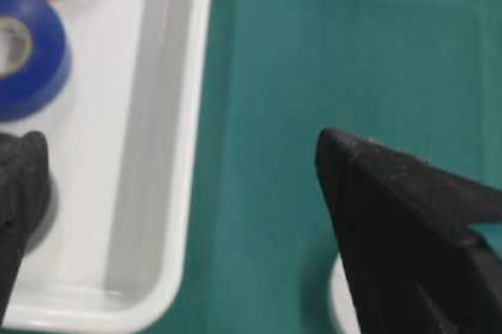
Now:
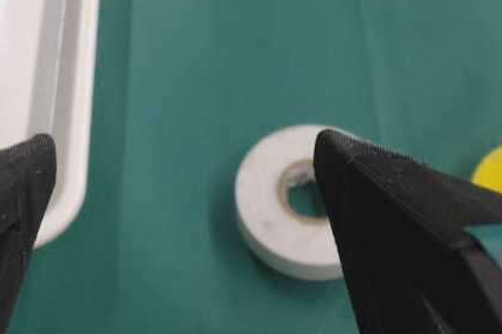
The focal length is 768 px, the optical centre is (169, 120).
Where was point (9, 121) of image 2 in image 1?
[103, 166]
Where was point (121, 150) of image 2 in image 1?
[215, 208]
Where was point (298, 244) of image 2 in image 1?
out of view
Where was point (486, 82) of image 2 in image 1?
out of view
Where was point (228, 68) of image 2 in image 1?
[333, 124]
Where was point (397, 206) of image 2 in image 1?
on the gripper
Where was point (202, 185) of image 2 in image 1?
[296, 258]
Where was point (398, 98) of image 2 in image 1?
out of view
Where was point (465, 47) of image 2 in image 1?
out of view
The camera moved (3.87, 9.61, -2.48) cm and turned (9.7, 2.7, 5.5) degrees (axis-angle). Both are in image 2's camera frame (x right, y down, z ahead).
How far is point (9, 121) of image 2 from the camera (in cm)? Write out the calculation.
Same point in image 1: (103, 166)
Lens distortion: small
With the camera's turn undone = (103, 166) rotated by (-9.7, -2.7, -5.5) degrees = (75, 308)
Shift in y = 308 − 121 = 187 px
Pixels from centre = 308 − 120 = 188 px
Depth = (focal length × move down − pixels from centre × move ahead) ÷ shift = (768 × 9.61 − 188 × (-2.48)) ÷ 187 = (7380.48 − (-466.24)) ÷ 187 = 7846.72 ÷ 187 = 42.0 cm
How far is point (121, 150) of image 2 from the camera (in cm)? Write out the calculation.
Same point in image 1: (215, 208)
Lens distortion: small
With the camera's turn undone = (215, 208) rotated by (-9.7, -2.7, -5.5) degrees = (195, 340)
Shift in y = 340 − 150 = 190 px
Pixels from centre = 340 − 120 = 220 px
Depth = (focal length × move down − pixels from centre × move ahead) ÷ shift = (768 × 9.61 − 220 × (-2.48)) ÷ 190 = (7380.48 − (-545.6)) ÷ 190 = 7926.08 ÷ 190 = 41.7 cm
